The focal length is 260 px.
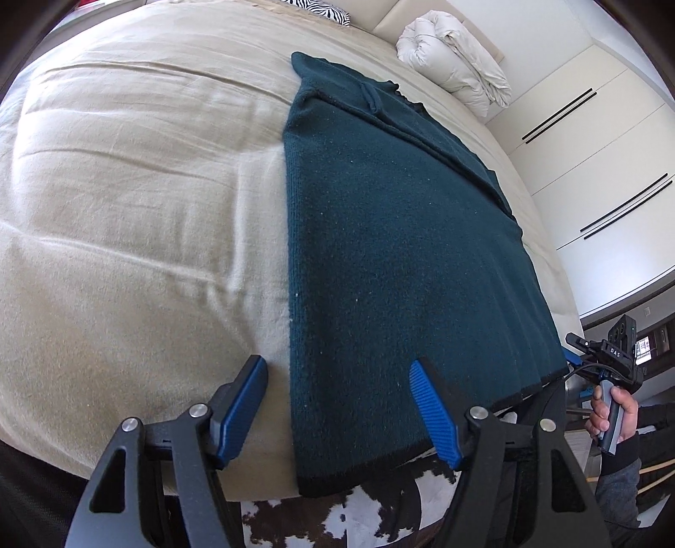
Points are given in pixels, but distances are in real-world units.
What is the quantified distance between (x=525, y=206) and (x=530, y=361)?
0.741 m

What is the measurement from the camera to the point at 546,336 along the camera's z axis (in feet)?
0.933

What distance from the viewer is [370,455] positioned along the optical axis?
4.39 inches

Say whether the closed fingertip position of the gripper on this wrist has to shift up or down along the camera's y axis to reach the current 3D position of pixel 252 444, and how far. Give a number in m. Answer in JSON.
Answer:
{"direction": "down", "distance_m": 0.033}

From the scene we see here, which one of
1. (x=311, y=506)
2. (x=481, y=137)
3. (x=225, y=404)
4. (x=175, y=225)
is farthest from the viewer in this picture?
(x=481, y=137)

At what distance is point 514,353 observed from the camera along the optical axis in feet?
0.713

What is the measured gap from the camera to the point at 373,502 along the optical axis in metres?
0.157

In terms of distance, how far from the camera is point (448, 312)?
193 mm

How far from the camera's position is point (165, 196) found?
11.2 cm

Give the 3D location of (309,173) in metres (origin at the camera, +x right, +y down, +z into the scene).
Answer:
(-0.020, -0.081, 0.168)

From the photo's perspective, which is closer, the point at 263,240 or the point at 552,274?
the point at 263,240

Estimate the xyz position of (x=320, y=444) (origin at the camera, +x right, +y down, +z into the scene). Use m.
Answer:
(-0.008, 0.071, 0.103)

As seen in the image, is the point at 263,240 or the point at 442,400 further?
the point at 263,240

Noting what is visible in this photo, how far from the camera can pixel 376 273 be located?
16.6cm

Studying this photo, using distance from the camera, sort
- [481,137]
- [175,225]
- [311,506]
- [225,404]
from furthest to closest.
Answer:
[481,137]
[311,506]
[175,225]
[225,404]

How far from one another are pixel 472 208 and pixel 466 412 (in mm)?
331

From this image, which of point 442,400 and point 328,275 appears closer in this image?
point 442,400

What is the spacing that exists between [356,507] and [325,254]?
193 millimetres

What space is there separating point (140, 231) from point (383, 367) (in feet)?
0.497

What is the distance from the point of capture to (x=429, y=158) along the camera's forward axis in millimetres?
306

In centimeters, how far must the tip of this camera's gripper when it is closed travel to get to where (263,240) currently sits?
7.4

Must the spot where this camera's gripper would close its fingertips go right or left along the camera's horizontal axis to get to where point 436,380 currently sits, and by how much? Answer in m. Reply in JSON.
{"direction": "right", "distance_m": 0.038}

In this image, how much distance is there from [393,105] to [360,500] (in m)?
0.488

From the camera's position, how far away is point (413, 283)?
0.183 meters

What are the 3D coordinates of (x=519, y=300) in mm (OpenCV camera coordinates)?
(241, 14, 281)

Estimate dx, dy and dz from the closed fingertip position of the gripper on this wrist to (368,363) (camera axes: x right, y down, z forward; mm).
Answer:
(17, 6, 7)

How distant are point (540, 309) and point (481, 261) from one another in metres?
0.168
